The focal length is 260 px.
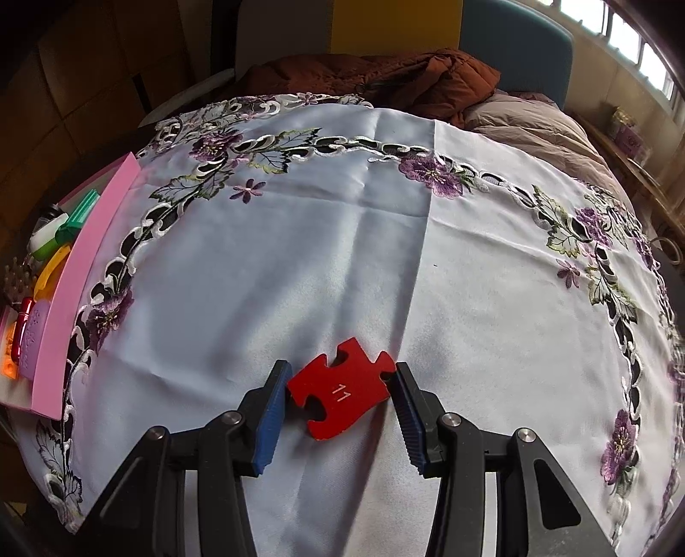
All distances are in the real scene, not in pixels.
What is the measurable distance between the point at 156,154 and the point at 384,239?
323 mm

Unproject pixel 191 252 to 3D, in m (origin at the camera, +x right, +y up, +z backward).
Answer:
(-0.101, 0.032, -0.156)

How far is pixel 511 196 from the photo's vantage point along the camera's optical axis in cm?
19.3

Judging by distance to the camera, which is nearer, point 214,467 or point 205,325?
point 214,467

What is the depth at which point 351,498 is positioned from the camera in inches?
3.64

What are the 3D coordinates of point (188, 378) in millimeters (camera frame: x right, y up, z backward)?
(-80, -41, -116)

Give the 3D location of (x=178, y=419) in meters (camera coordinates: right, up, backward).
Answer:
(-0.083, -0.061, -0.106)

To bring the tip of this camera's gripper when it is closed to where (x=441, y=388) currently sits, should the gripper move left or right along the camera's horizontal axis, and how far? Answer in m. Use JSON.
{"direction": "right", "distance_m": 0.049}

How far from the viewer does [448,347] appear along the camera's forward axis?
12.9 centimetres

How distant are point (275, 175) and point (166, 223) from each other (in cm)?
10.3

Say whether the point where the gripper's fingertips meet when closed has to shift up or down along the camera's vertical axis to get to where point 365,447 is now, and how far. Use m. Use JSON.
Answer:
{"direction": "down", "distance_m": 0.030}

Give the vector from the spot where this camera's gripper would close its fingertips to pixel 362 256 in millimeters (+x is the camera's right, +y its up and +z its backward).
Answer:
(12, 62, -27)

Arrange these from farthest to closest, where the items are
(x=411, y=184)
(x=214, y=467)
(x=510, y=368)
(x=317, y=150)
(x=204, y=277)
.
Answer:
(x=317, y=150) > (x=411, y=184) > (x=204, y=277) > (x=510, y=368) > (x=214, y=467)

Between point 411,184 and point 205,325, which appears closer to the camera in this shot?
point 205,325

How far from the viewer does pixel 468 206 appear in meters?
0.182

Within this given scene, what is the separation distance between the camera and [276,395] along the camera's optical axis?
94 mm

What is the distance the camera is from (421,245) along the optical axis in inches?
6.36

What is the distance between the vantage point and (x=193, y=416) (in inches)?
4.22

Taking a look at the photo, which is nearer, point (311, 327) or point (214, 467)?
point (214, 467)

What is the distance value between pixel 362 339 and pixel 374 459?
0.059 meters

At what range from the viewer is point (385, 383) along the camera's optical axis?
11.5cm

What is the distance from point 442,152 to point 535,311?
17.6 centimetres

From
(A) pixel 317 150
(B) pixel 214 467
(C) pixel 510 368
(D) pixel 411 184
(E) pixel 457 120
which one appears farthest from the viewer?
(E) pixel 457 120

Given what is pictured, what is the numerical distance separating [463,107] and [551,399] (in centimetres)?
52.2

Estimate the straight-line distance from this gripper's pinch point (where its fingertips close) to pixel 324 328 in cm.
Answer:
2.4

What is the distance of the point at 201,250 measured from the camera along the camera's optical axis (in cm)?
15.6

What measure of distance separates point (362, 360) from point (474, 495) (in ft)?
0.251
